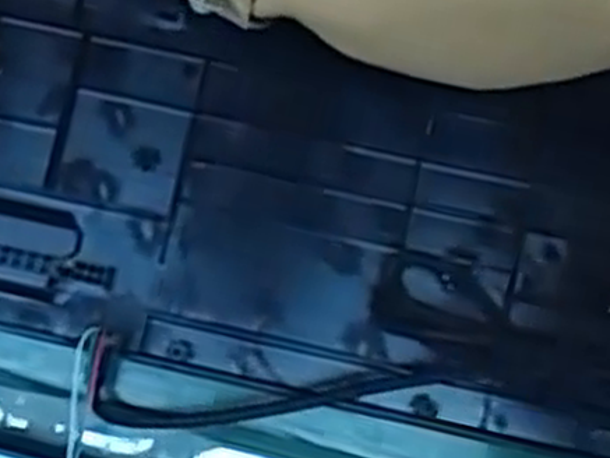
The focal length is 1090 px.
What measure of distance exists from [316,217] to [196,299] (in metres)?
0.050

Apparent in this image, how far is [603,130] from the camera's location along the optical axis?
14.88 inches

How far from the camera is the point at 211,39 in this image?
382mm

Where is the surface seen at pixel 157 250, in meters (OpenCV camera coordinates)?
(-0.050, 0.007, 0.368)

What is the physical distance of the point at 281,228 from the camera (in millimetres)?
373

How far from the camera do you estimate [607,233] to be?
369 millimetres

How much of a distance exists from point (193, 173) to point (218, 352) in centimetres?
6.2

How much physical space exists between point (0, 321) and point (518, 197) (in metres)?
0.179

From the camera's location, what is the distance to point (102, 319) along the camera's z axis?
362mm

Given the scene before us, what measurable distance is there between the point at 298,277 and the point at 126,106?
0.083 m

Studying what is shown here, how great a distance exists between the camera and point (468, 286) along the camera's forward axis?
366 mm

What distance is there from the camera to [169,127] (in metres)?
0.375

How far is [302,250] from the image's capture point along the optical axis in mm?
371

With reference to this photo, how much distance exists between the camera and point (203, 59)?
0.380 metres

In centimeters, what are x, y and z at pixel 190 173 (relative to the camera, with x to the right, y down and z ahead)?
(-3.9, -1.9, 37.4)

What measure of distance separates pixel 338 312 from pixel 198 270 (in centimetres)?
4.9

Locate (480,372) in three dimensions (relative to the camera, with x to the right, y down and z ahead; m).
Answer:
(0.056, 0.046, 0.355)

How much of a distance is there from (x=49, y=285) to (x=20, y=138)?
51 mm
